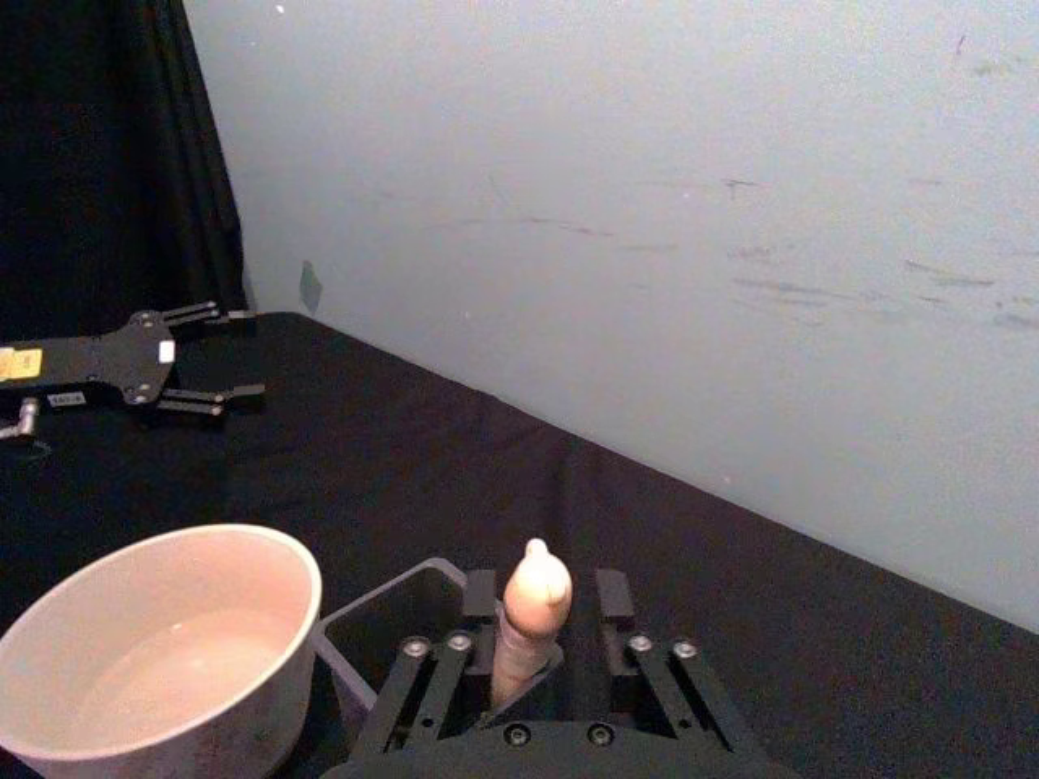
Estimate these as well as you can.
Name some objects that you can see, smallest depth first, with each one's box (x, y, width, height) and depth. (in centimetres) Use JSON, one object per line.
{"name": "gray plastic tray", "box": [312, 558, 251, 187], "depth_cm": 20.7}
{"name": "white bowl", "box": [0, 524, 321, 255], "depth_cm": 32.4}

